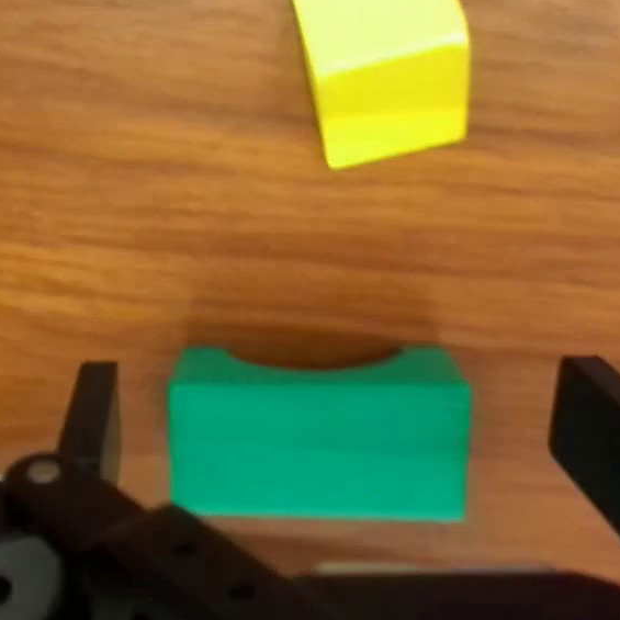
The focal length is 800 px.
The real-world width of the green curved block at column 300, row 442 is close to 3 cm.
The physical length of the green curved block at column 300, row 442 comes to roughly 6 cm.
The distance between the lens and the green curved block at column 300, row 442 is 16 cm.
